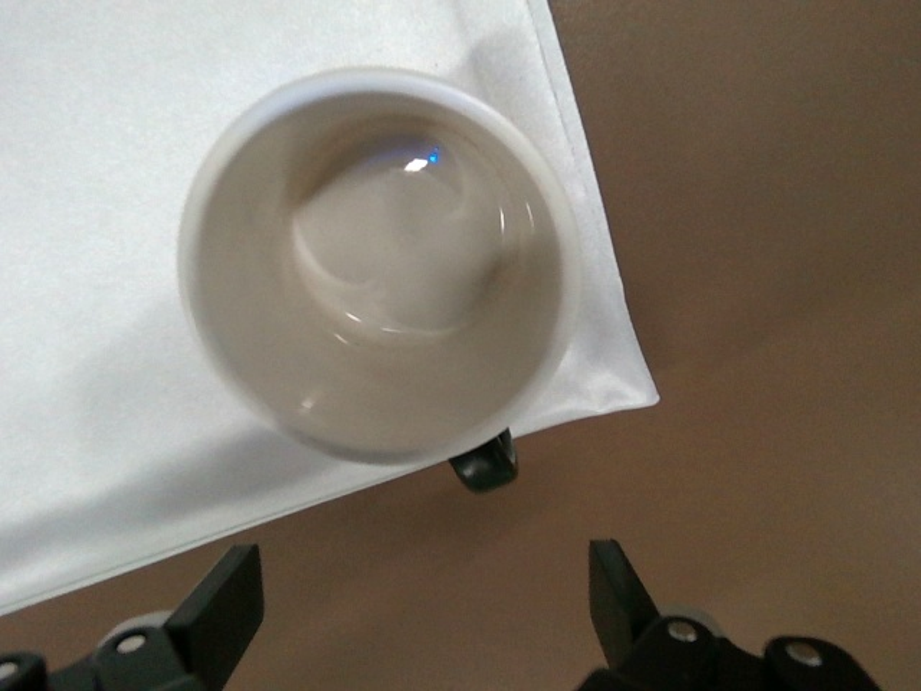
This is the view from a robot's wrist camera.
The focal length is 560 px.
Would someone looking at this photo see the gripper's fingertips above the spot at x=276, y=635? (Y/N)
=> Y.
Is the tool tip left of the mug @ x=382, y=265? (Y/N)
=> N
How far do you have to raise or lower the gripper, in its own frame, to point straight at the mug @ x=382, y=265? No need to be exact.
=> You'd move 8 centimetres up.
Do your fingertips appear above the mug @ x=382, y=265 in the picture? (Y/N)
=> N.
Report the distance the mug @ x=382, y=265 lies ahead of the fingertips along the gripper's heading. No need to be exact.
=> About 6 centimetres, forward only.
